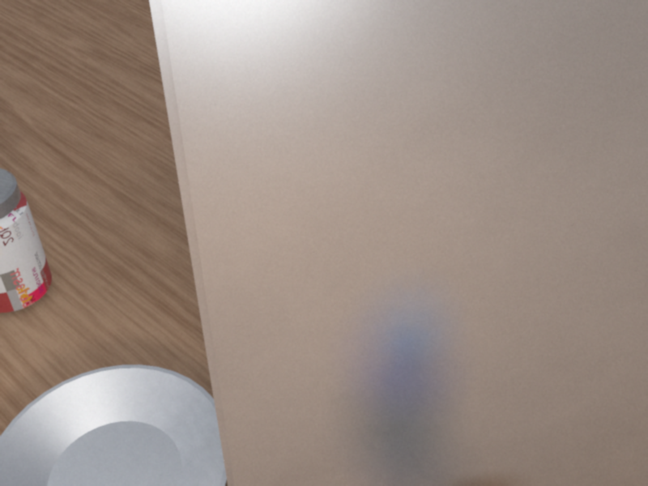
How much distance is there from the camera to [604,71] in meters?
0.221

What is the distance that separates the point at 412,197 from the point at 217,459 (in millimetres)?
271

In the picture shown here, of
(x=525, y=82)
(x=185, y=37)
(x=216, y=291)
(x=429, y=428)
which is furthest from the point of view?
(x=429, y=428)

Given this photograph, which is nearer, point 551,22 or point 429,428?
point 551,22

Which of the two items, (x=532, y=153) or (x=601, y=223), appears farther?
(x=601, y=223)

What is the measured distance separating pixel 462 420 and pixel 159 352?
0.274 metres

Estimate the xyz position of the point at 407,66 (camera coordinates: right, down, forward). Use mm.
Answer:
(24, -50, 210)

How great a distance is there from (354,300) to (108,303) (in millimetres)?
354

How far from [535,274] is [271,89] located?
128 millimetres

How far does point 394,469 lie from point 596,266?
141mm

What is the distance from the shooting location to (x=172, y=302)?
57.6 centimetres

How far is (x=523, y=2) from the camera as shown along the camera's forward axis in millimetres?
203

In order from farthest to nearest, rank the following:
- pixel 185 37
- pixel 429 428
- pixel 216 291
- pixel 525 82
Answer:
pixel 429 428
pixel 216 291
pixel 525 82
pixel 185 37

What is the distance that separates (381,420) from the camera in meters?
0.323

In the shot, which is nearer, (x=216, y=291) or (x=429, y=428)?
(x=216, y=291)

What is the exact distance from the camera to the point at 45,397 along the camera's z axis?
48.1cm

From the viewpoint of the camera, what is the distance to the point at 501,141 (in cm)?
23.3

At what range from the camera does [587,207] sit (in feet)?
0.845

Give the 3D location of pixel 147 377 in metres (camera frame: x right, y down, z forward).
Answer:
(-0.119, 0.090, 0.496)

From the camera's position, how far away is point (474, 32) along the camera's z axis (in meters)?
0.206

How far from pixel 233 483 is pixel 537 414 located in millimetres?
145

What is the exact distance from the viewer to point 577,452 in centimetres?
36.7

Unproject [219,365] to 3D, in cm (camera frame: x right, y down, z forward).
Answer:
(-4.0, 4.7, 28.3)
